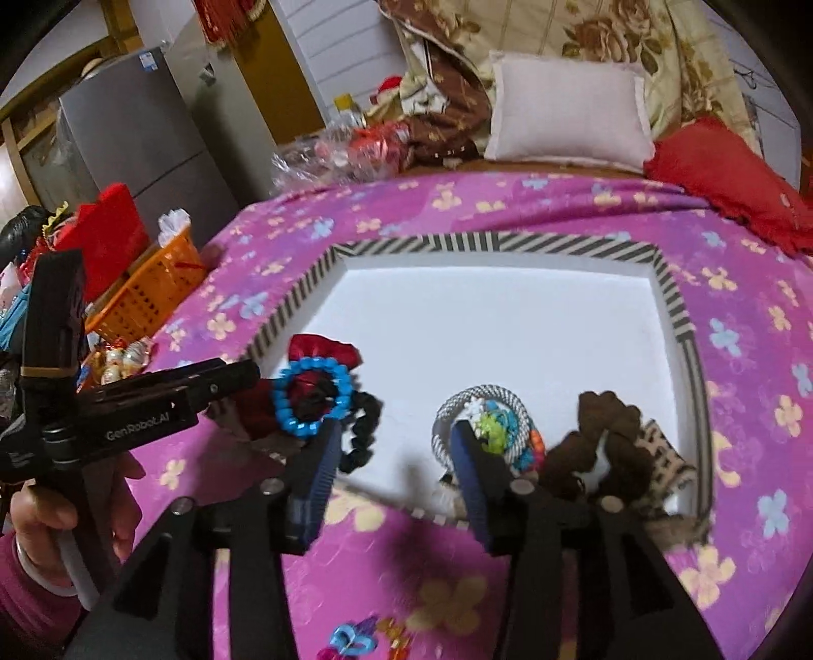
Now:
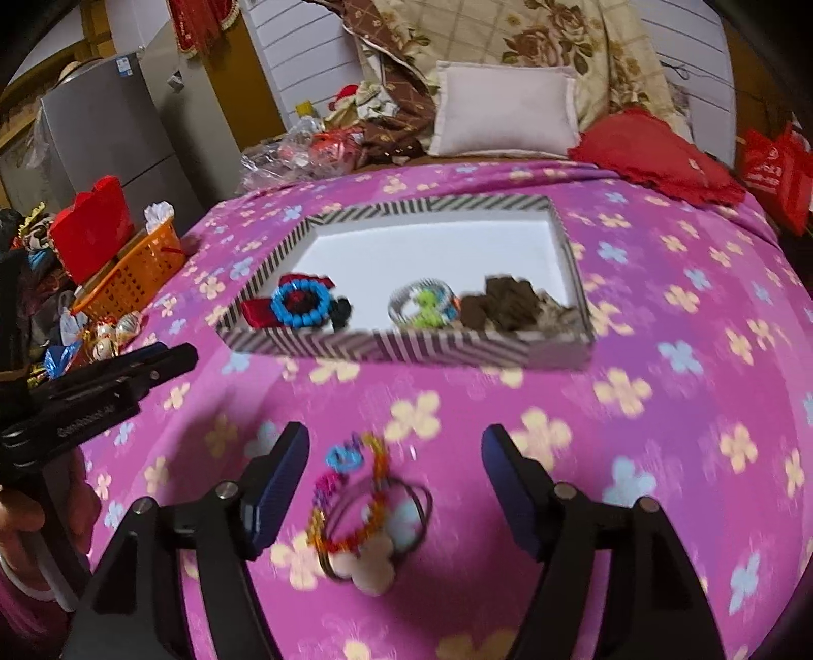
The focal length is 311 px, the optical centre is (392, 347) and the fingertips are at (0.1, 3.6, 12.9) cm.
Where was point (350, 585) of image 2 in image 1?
out of view
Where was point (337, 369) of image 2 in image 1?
[355, 509]
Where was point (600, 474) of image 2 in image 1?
out of view
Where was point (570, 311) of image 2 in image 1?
[687, 473]
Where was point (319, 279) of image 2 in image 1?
[342, 350]
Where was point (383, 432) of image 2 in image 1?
[405, 619]
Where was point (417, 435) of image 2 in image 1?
[450, 630]
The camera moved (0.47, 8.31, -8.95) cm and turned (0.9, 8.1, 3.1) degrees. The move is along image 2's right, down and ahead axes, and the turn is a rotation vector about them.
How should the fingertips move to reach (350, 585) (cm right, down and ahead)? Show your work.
Same point in image 1: out of view, so can't triangulate
Estimated depth ≈ 13.6 cm
Right of the camera ≈ -2.3 cm
Down from the camera ≈ 13.4 cm
Offset = (right, down, depth) - fingertips = (-2.3, 13.4, 13.6) - (0.1, 3.6, 12.9) = (-2.4, 9.8, 0.7) cm
If I closed now, would that point be between the fingertips? no
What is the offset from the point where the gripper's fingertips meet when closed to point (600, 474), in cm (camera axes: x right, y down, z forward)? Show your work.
Same point in image 1: out of view, so can't triangulate
Estimated depth ≈ 14.1 cm
Right of the camera ≈ 12.2 cm
Down from the camera ≈ 7.5 cm
Offset = (right, down, depth) - fingertips = (12.2, 7.5, 14.1) - (0.1, 3.6, 12.9) = (12.1, 3.9, 1.2) cm
If I closed now, would that point be between the fingertips? no
